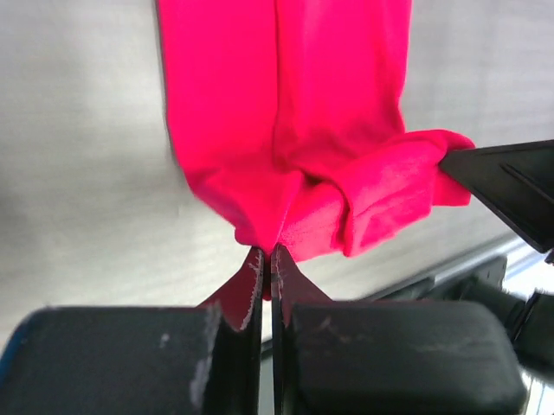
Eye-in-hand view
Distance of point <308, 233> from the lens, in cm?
Point <308, 233> sits about 16.5 cm away.

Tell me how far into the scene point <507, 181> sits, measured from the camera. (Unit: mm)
Around 199 mm.

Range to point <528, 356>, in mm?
325 mm or so.

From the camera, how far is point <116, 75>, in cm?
17.1 cm or so.

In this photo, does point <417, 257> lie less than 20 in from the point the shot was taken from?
yes

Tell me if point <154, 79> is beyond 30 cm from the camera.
no

